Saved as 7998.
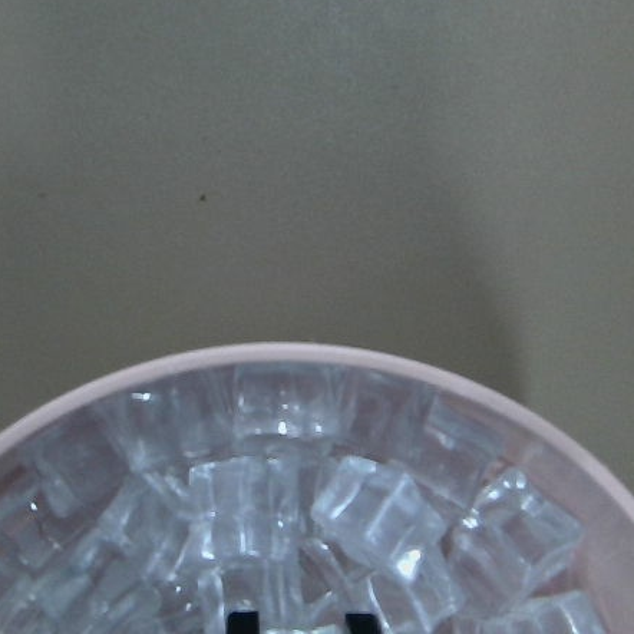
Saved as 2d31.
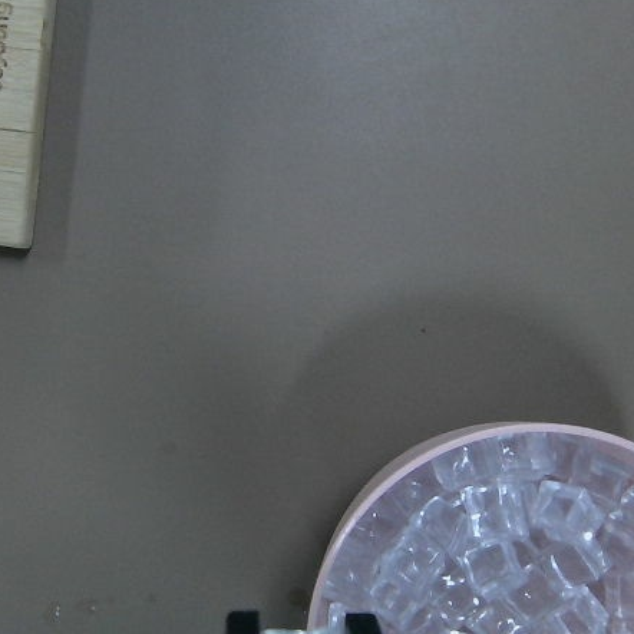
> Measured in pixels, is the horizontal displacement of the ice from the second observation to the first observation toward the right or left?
left
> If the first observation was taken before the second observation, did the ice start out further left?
yes
